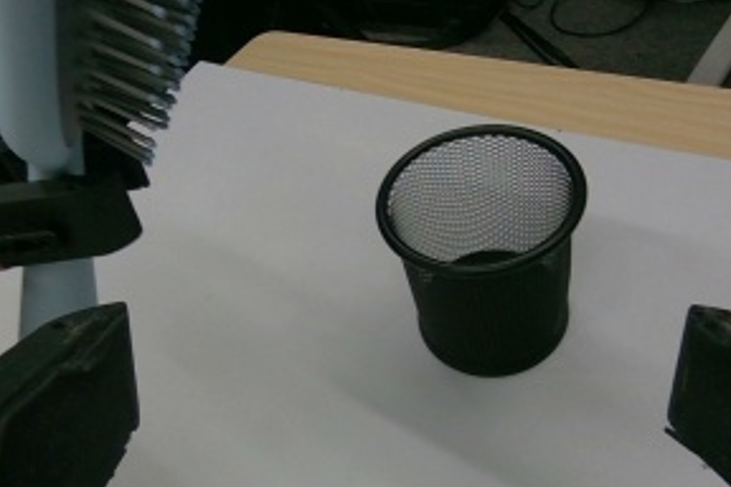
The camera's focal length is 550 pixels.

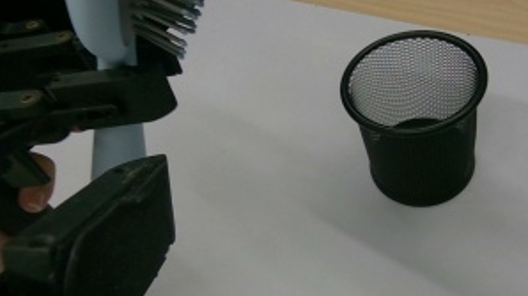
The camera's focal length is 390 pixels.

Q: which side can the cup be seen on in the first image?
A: right
